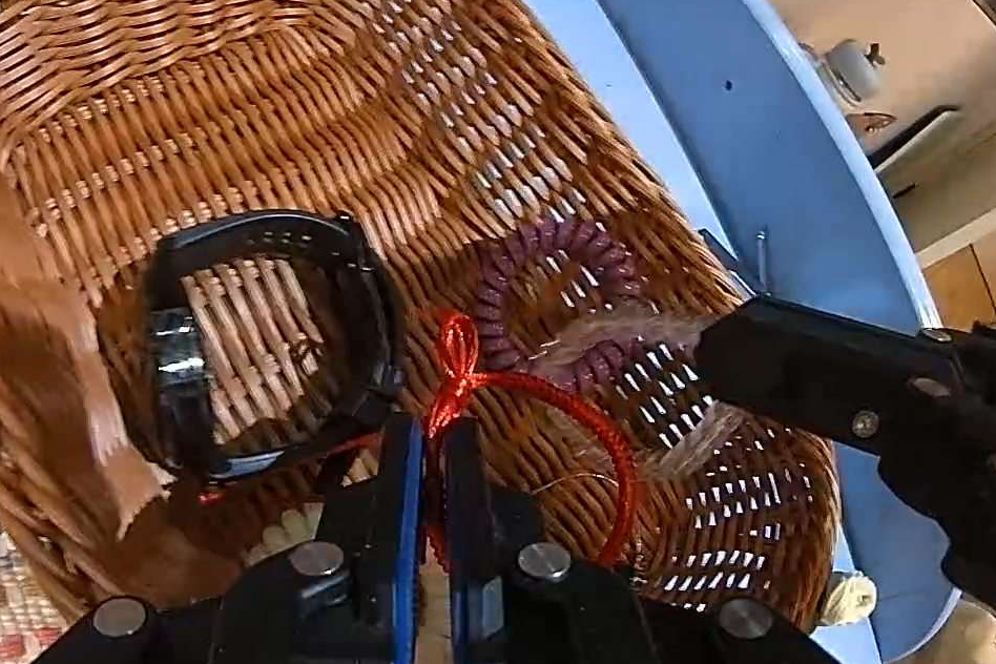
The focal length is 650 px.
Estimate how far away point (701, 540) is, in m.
0.192
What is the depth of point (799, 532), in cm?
17.1
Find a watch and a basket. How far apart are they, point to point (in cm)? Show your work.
Watch: pixel (366, 309), depth ≈ 15.7 cm
Basket: pixel (149, 62), depth ≈ 19.0 cm
Difference across the image ≈ 11.0 cm
Depth difference = 19.0 - 15.7 = 3.3 cm
Straight-line distance = √(difference across the image² + depth difference²) = √(11.0² + 3.3²) = 11.5 cm
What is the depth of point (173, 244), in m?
0.136
